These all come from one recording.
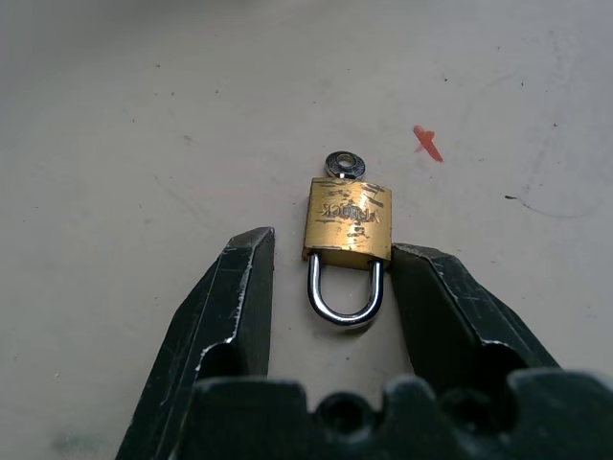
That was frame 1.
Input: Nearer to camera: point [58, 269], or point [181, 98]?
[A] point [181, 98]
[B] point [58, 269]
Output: B
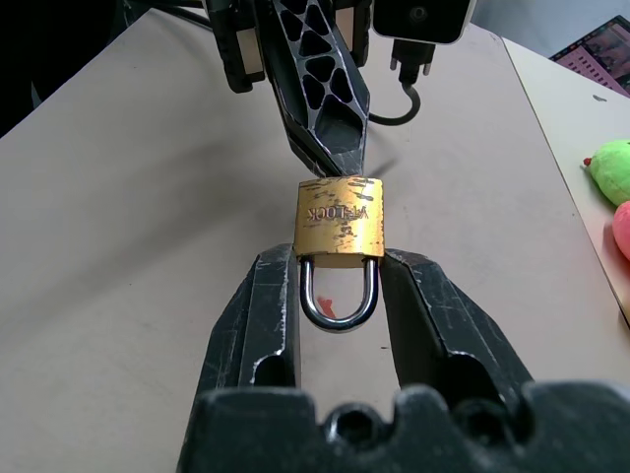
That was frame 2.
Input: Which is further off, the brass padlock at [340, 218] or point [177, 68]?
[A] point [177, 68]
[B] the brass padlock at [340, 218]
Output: A
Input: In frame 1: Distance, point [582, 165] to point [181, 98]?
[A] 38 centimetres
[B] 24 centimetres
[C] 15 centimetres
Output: C
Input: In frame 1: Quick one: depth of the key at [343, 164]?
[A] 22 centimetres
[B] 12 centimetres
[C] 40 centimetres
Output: B
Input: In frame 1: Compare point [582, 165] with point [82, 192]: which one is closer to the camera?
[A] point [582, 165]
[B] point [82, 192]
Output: B
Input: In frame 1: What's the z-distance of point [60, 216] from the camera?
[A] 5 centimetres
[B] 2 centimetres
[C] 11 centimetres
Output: C
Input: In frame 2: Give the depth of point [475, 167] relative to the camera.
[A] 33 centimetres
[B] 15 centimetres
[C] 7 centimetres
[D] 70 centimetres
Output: A
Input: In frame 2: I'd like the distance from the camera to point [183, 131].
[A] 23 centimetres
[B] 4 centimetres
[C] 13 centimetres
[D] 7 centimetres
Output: A
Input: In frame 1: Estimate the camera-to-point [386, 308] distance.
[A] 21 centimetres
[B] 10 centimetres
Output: B
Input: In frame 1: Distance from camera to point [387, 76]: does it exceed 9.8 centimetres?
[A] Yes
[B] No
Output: A
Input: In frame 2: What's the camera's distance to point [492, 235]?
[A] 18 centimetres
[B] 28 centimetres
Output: B
